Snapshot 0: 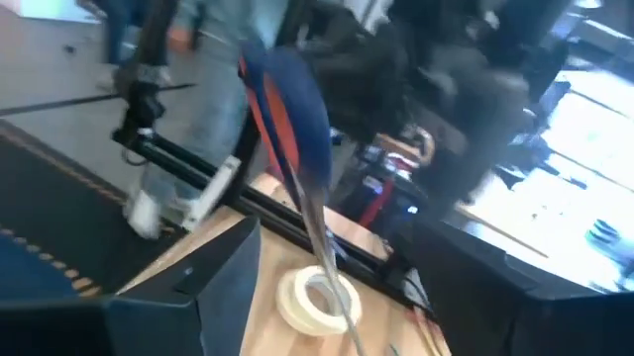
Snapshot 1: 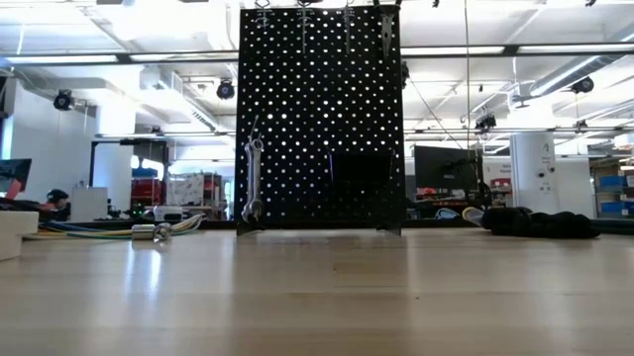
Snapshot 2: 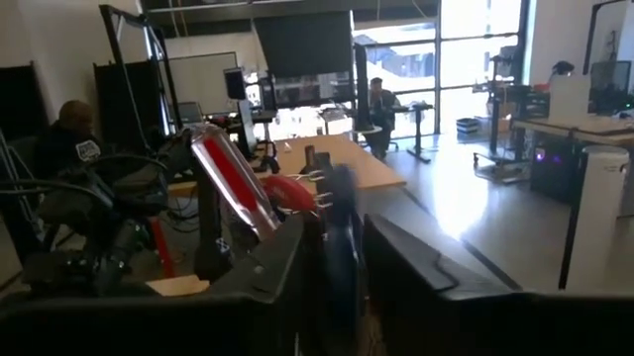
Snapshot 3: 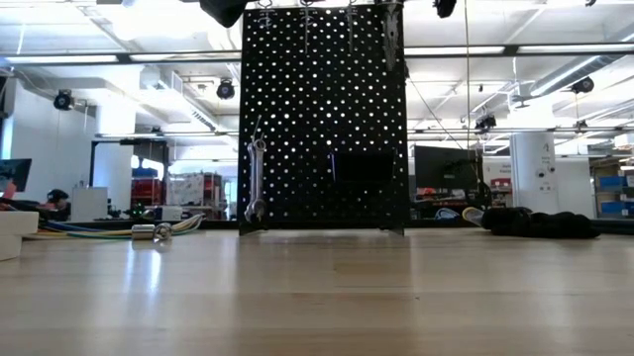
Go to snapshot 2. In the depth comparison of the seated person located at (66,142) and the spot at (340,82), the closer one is the seated person located at (66,142).
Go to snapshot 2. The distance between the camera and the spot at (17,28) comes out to 3213 mm.
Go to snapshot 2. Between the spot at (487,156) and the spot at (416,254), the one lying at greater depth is the spot at (487,156).
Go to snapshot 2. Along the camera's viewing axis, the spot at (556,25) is 3490 mm out.
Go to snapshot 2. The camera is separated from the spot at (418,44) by 4417 mm.
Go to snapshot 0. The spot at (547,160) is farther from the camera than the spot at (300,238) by 3164 mm.
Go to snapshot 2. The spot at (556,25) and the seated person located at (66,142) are 4837 mm apart.
